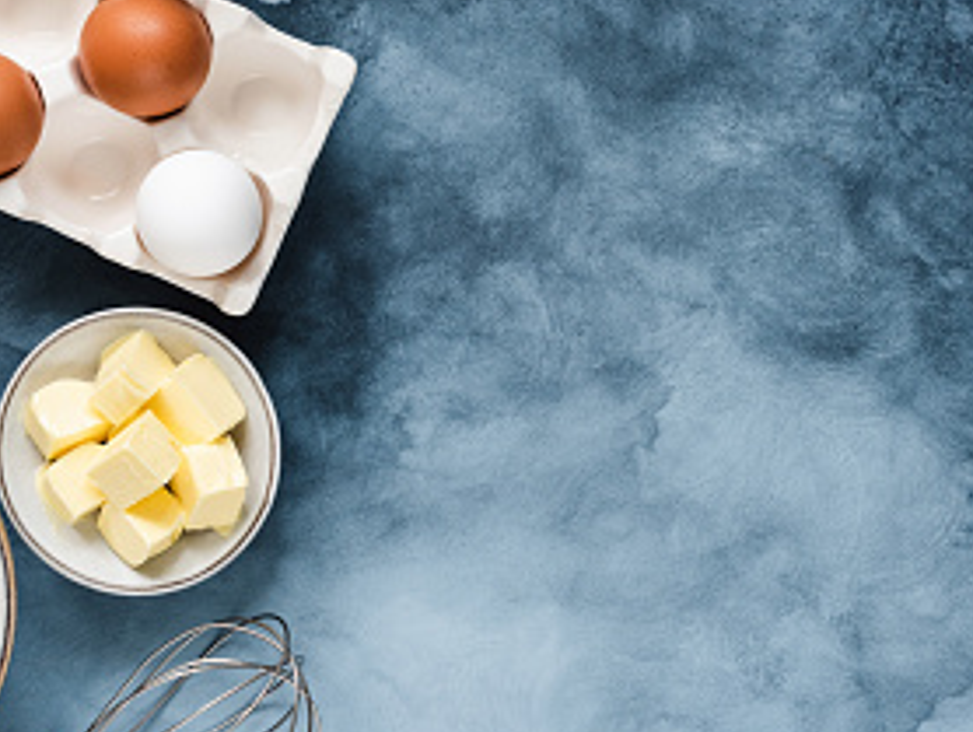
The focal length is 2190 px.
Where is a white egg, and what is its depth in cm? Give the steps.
Position in the image: (197, 215)
Opposite edges: (138, 197), (260, 229)
Apparent size = √((260 - 138)² + (229 - 197)²) = 126 px
Actual size ≈ 4.3 cm
Depth = focal length × actual size / apparent size = 2190 × 4.3 / 126 = 74.7 cm
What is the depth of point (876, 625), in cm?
82.5
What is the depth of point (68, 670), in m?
0.811
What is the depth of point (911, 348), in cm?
82.4
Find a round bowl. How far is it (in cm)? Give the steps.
Position in the image: (85, 537)
Opposite edges: (117, 593), (145, 309)
Apparent size = √((145 - 117)² + (593 - 309)²) = 285 px
Actual size ≈ 10.1 cm
Depth = focal length × actual size / apparent size = 2190 × 10.1 / 285 = 77.6 cm
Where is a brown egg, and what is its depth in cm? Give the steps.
Position in the image: (145, 50)
Opposite edges: (85, 22), (201, 82)
Apparent size = √((201 - 85)² + (82 - 22)²) = 131 px
Actual size ≈ 4.4 cm
Depth = focal length × actual size / apparent size = 2190 × 4.4 / 131 = 73.6 cm
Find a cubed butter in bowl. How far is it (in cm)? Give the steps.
Position in the image: (138, 450)
Opposite edges: (19, 366), (253, 537)
Apparent size = √((253 - 19)² + (537 - 366)²) = 290 px
Actual size ≈ 10.2 cm
Depth = focal length × actual size / apparent size = 2190 × 10.2 / 290 = 77.0 cm
